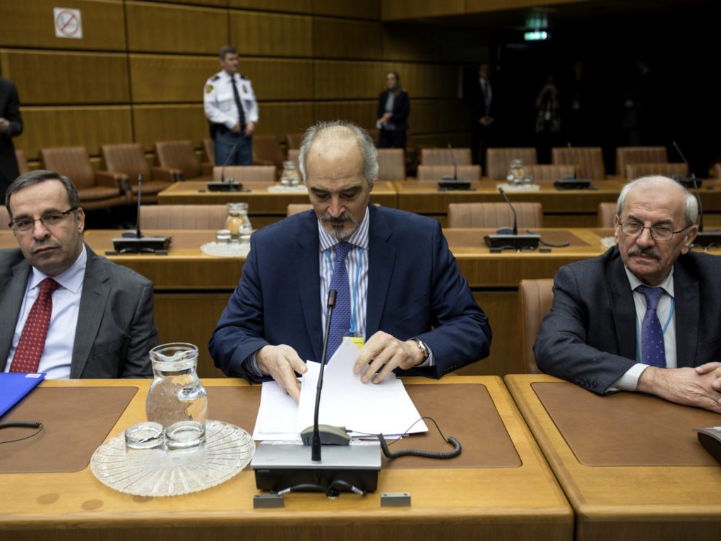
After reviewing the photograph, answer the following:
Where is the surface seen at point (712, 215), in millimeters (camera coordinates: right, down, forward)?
(2765, -430, 5204)

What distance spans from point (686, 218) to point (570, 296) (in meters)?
0.40

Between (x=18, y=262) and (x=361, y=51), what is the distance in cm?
917

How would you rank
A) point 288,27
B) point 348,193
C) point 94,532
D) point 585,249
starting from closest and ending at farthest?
point 94,532
point 348,193
point 585,249
point 288,27

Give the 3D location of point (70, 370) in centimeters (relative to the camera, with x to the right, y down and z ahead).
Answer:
(-87, 30, 197)

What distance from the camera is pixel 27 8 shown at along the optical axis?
664 centimetres

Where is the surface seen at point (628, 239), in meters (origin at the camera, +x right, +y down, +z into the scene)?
(0.79, -0.09, 1.95)

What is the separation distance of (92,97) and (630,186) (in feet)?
22.2

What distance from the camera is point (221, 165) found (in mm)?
7268

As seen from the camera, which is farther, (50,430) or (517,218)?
(517,218)

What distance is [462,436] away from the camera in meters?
1.38

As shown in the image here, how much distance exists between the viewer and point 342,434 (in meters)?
1.23

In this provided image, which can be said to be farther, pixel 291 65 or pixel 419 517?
pixel 291 65

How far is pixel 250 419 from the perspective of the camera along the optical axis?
57.9 inches

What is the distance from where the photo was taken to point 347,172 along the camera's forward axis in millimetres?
1846

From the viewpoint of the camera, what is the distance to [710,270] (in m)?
1.95

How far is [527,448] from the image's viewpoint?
1.33m

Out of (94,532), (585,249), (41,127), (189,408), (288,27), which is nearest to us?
(94,532)

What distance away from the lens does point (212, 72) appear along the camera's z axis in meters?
8.45

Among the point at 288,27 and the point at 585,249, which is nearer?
the point at 585,249

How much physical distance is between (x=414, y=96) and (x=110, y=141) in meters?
5.77

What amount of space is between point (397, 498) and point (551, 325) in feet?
3.08

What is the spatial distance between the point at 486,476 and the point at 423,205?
3887 millimetres
